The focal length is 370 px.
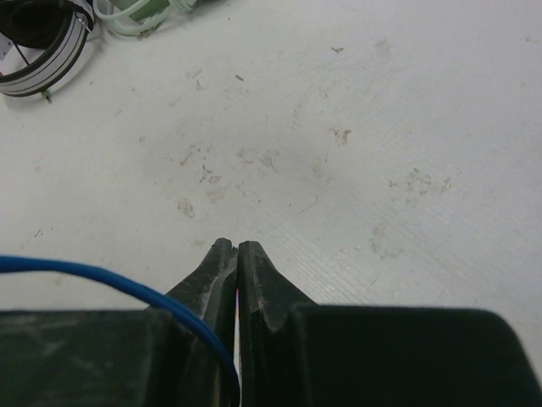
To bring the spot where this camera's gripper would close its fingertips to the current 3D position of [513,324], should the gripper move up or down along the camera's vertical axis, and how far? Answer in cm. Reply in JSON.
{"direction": "down", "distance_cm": 4.6}

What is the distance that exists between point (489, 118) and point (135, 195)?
0.28 meters

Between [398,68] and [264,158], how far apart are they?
0.427 feet

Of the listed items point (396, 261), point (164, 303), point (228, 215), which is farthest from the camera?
point (228, 215)

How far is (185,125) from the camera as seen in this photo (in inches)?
13.31

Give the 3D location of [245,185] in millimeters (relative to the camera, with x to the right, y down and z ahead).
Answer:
(-21, -14, 289)

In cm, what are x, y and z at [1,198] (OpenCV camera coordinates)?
(-28.5, -0.5, 36.5)

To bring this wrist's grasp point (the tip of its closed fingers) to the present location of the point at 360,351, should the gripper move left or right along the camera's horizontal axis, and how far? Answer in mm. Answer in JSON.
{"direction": "right", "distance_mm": 22}

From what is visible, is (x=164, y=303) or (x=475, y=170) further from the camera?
(x=475, y=170)

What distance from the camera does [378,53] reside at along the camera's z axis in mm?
316

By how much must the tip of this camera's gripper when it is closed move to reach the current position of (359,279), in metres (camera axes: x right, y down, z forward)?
(0.068, 0.029, 0.083)

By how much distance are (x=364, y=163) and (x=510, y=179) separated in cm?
8.9

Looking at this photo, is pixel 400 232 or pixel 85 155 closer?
pixel 400 232

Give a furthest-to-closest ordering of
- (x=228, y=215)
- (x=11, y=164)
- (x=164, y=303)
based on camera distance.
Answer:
1. (x=11, y=164)
2. (x=228, y=215)
3. (x=164, y=303)

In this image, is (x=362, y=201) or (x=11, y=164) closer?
(x=362, y=201)

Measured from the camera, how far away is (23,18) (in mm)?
439

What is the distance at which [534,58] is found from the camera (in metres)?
0.27

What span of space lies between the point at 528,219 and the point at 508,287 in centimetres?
4.4

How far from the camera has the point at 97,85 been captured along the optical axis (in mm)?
411

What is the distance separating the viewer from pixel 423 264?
22.7cm

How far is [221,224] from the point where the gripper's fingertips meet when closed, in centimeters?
13.1

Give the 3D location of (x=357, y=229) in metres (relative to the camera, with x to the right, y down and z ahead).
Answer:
(0.057, 0.017, 0.248)

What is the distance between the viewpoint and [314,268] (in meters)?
0.24

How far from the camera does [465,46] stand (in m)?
0.30

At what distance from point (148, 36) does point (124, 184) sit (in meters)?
0.21

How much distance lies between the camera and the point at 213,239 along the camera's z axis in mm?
273

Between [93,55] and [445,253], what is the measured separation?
448 millimetres
